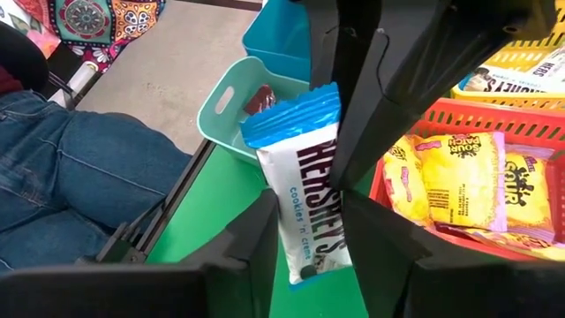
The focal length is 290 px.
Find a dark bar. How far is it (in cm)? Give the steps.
Pixel: (259, 97)
Edge pixels: (249, 113), (272, 90)
Apparent size = √((272 - 249)² + (113 - 90)²) = 33 px
Actual size ≈ 3.7 cm
Depth = focal length × actual size / apparent size = 290 × 3.7 / 33 = 32.5 cm
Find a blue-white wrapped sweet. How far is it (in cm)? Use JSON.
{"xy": [304, 180], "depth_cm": 10.0}
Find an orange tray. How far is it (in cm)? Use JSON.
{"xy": [522, 119], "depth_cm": 21.6}
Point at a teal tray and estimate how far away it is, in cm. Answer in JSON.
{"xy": [231, 111], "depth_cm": 31.4}
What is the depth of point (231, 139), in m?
0.318
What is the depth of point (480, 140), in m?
0.232
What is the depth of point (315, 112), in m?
0.094
